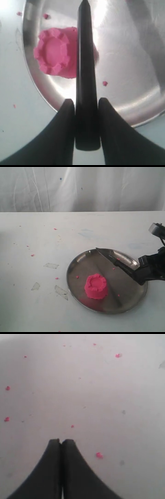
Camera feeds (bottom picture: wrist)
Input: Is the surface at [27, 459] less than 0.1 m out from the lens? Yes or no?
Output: no
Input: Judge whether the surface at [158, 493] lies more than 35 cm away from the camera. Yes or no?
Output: no
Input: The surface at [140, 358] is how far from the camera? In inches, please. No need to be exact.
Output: Looks like 15 in.
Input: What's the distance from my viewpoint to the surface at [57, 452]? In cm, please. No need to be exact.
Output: It's 10 cm away.
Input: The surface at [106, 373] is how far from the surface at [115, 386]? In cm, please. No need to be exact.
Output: About 3 cm apart.
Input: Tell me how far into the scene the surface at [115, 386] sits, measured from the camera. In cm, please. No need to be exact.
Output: Estimated at 35 cm.
